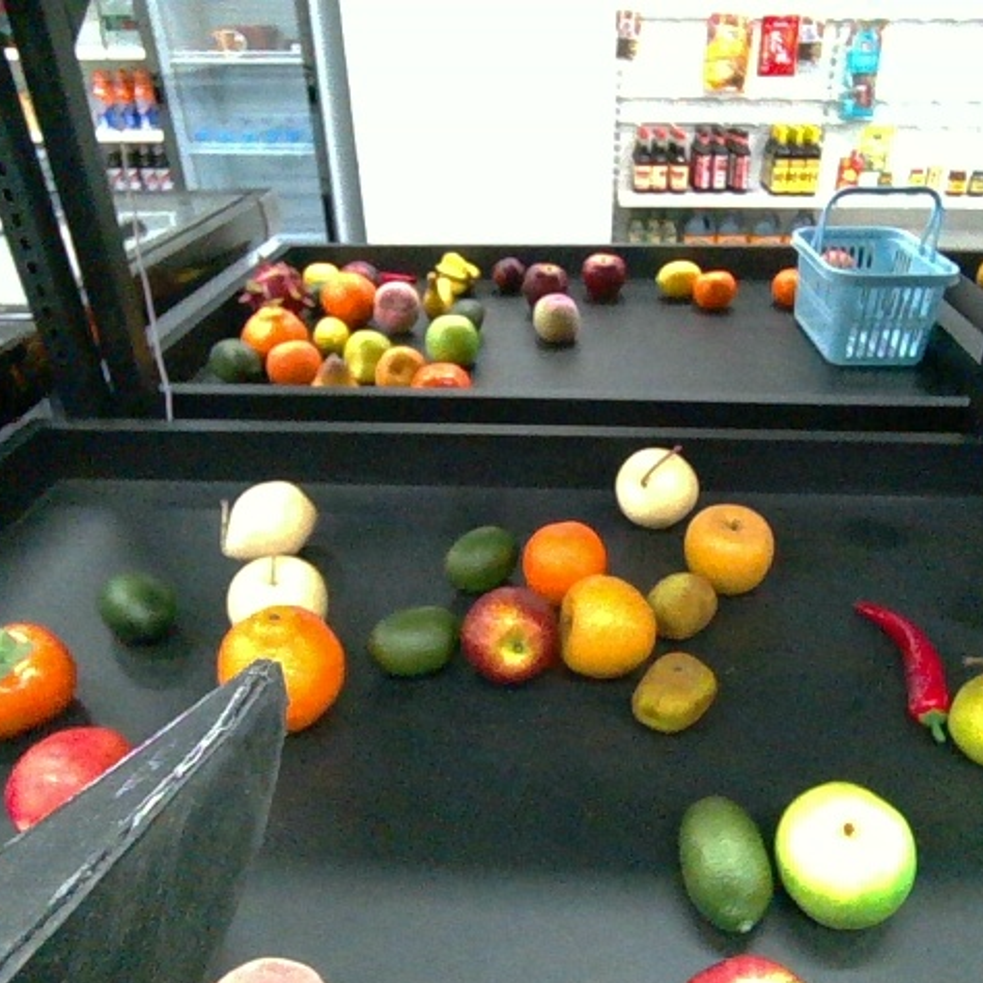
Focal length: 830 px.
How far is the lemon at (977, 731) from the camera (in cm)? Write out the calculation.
Real span ≈ 6.3 cm
Opposite edges: (977, 677), (977, 762)
Apparent span = 762 - 677 = 85 px
Distance from the camera = focal length * real span / apparent span = 830 * 6.3 / 85 = 61.5 cm
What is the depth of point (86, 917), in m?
0.065
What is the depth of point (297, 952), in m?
0.498
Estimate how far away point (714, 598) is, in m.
0.751
